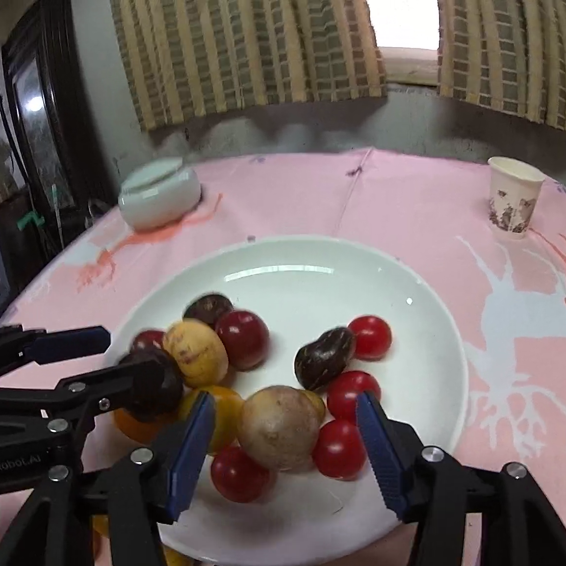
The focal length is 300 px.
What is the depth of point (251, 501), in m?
0.136
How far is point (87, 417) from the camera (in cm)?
9.4
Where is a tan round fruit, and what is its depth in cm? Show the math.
Pixel: (281, 426)
Edge pixels: (240, 417), (317, 438)
Span in pixels = sqrt((317 - 240)^2 + (438 - 417)^2) = 80 px
Actual span ≈ 3.8 cm
Distance from the camera = focal length * actual span / span in pixels = 300 * 3.8 / 80 = 14.2 cm
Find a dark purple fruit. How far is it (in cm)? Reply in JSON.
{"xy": [154, 387], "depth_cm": 14.7}
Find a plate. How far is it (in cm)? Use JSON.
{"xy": [438, 343], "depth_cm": 18.0}
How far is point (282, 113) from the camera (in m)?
0.845
